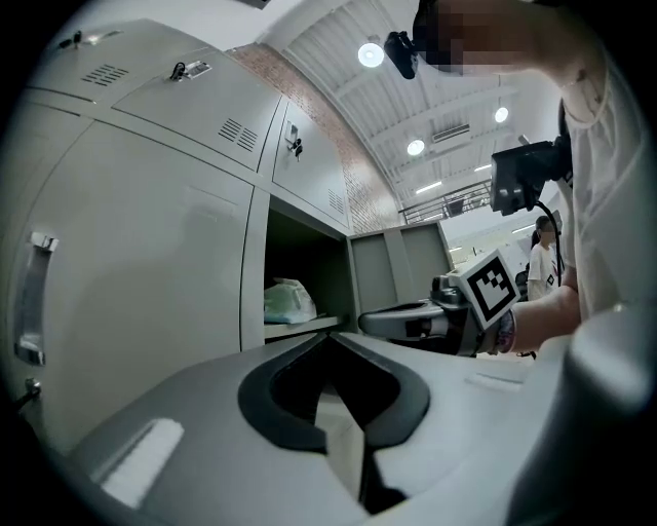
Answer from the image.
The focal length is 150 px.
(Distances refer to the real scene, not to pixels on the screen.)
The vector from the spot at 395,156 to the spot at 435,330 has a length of five hundred twenty-two centimetres.
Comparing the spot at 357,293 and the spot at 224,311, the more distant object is the spot at 357,293.
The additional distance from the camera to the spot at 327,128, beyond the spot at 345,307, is one hundred forty centimetres.
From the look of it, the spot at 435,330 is fourteen centimetres from the camera.
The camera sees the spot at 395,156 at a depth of three hundred eighty-six centimetres.
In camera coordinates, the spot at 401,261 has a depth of thirty-six centimetres.
